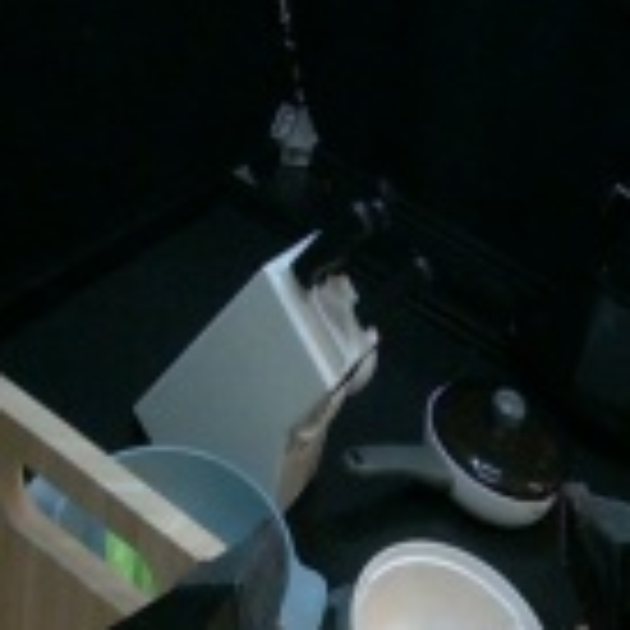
### Checking: how far is point [558, 360] from my camera right now?
26.6 inches

### From where this photo was taken, how far away is point [158, 420]?
18.9 inches

### How distant is point [558, 360] from point [406, 425]?
7.4 inches

### Compared with point [503, 273], is point [406, 425] closer to the camera? Write 1 for yes and 0 for no.
1

